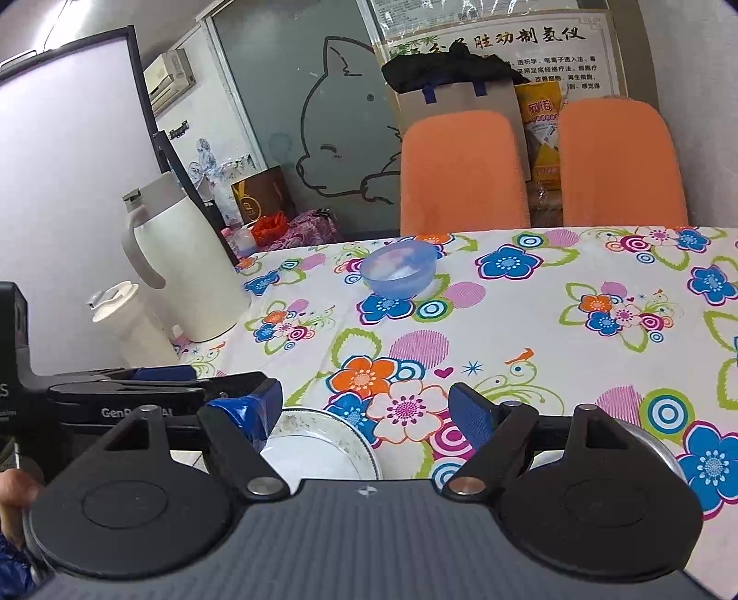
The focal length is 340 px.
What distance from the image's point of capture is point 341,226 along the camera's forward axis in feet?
6.01

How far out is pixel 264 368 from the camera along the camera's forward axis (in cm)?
41.0

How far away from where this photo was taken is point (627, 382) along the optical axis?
0.762ft

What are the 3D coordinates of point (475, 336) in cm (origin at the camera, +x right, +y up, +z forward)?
(11.0, -3.5, 34.7)

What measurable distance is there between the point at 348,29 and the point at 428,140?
2.662 ft

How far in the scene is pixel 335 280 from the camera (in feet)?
1.77

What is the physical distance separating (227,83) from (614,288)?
198.9 cm

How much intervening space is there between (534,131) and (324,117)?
969 mm

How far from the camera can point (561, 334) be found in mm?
306

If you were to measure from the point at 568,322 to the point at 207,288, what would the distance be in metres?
0.48

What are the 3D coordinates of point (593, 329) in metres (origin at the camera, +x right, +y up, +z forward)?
(0.226, -0.027, 0.295)

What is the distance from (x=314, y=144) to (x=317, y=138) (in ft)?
0.12

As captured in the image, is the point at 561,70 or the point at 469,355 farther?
the point at 561,70

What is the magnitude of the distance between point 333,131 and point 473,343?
4.879 ft

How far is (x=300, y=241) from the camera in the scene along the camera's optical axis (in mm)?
1517

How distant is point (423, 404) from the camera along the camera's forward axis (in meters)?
0.30

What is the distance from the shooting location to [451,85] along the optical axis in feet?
3.26

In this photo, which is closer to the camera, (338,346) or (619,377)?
(619,377)

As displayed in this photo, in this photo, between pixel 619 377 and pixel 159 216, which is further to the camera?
pixel 159 216

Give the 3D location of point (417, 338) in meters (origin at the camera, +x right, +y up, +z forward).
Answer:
(0.052, -0.039, 0.374)

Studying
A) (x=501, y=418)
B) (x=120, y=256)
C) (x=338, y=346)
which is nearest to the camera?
(x=501, y=418)

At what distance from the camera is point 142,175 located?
620mm

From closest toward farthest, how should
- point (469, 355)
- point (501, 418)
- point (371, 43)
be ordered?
1. point (501, 418)
2. point (469, 355)
3. point (371, 43)
